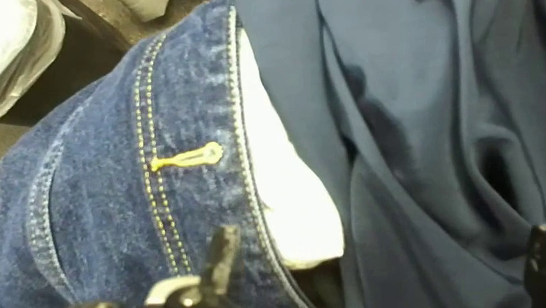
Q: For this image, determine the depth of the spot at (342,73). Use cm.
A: 18.1 centimetres
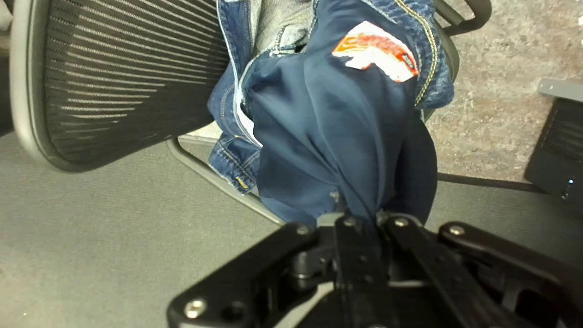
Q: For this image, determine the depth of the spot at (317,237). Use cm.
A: 12.1 centimetres
